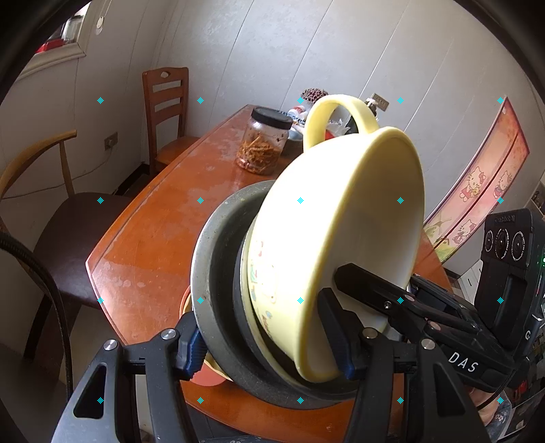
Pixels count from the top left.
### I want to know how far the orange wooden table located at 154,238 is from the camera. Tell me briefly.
It's 0.259 m away.

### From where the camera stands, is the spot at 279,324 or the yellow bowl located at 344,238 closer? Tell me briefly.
Looks like the spot at 279,324.

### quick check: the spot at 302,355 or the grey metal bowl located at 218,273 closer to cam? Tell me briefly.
Should be the spot at 302,355.

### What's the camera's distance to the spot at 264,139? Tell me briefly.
Somewhere near 0.403 m.

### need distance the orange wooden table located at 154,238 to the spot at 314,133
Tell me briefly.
Looks like 0.253 m.

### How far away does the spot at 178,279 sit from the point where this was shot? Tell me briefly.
Depth: 0.235 m.

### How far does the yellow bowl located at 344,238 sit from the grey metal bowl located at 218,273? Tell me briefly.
It comes to 0.080 m.

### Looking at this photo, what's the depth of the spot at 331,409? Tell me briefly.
0.179 m.

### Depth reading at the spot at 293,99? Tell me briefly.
It's 1.024 m away.

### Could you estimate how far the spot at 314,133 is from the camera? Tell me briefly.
I'd say 0.094 m.

